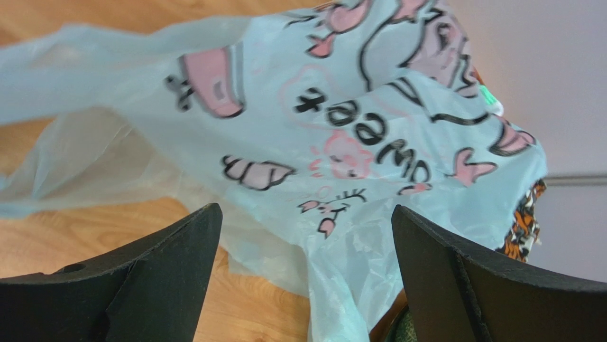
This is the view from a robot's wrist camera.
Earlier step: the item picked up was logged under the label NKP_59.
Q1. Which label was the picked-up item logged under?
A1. NKP_59

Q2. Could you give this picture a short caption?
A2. A gripper reaches toward a crumpled, pale plastic bag with pink and black printing.

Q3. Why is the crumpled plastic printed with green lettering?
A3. The lettering on the plastic is actually black, with pink shapes around it.

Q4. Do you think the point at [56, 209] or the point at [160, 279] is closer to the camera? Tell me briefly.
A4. Looks like the point at [160, 279].

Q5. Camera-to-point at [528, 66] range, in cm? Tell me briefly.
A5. About 59.9 centimeters from the camera.

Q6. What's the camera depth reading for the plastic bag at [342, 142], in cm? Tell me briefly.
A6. Depth: 21.0 centimeters.

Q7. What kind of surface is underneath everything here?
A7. It looks like a warm brown, wood-like surface.

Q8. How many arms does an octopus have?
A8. Eight arms

